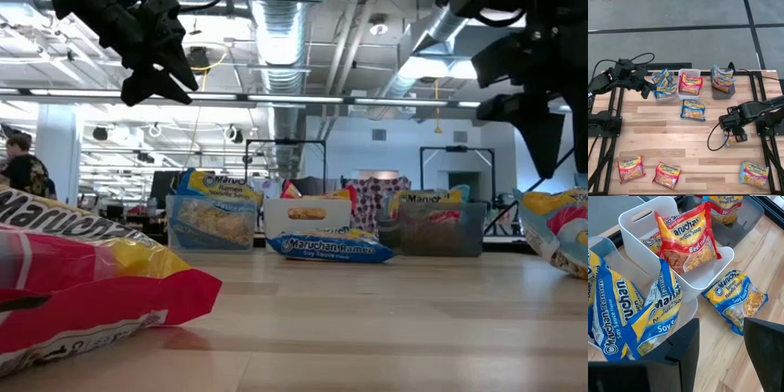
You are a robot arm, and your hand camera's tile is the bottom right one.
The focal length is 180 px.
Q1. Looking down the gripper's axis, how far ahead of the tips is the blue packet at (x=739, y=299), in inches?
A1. 10.1

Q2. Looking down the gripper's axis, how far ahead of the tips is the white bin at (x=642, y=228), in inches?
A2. 11.5

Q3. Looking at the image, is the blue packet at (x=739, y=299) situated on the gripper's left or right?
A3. right

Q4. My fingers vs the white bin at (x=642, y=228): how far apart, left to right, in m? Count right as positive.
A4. -0.141

